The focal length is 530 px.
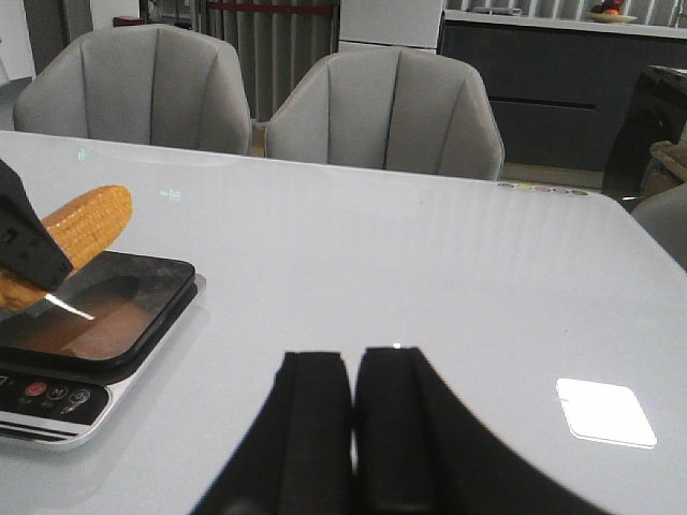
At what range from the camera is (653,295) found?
548mm

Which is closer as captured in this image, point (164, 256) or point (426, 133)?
point (164, 256)

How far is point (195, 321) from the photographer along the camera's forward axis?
449 millimetres

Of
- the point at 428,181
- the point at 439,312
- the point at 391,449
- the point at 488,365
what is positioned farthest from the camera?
the point at 428,181

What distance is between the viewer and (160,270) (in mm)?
445

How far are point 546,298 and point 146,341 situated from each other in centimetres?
37.5

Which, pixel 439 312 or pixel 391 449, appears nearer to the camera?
pixel 391 449

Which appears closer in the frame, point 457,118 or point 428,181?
point 428,181

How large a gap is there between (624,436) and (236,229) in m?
0.436

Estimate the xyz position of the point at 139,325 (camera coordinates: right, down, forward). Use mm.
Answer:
(-142, 57, 375)

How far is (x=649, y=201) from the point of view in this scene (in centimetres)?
74.4

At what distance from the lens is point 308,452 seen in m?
0.085

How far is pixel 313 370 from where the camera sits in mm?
112

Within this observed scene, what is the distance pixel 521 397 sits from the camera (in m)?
0.394

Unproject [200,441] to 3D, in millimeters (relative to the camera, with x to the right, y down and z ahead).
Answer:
(-88, 123, 334)

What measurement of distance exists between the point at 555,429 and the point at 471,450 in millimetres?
329

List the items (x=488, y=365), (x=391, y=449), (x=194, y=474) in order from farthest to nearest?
(x=488, y=365) → (x=194, y=474) → (x=391, y=449)

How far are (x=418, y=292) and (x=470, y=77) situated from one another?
0.700 meters

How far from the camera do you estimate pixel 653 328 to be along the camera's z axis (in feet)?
1.612

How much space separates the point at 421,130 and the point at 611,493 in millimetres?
879

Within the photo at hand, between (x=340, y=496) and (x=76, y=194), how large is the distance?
2.328ft

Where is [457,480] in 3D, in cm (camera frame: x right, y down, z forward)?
(1.6, 3.2, 7.2)

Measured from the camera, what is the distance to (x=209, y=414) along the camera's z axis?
1.164 ft
